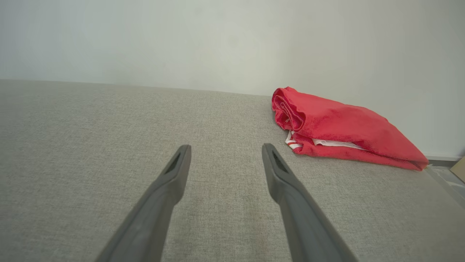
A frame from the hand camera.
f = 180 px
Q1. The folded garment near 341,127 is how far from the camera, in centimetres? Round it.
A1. 24 cm.

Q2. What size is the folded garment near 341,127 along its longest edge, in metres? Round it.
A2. 0.22 m.

